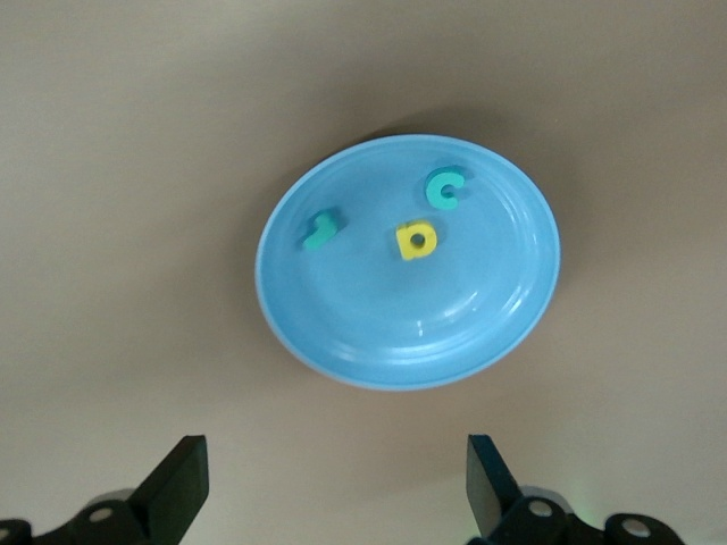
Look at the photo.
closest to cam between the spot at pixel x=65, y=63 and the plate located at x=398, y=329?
the spot at pixel x=65, y=63

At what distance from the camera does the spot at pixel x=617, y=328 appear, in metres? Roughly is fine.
That's 0.35 metres.

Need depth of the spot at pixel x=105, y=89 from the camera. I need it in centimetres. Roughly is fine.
About 24 centimetres from the camera.

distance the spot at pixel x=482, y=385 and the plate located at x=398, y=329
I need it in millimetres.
Around 104 millimetres, point to point.

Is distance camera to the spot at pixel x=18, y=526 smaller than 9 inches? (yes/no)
Yes

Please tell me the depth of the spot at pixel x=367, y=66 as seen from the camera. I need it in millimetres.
The depth is 236 millimetres.

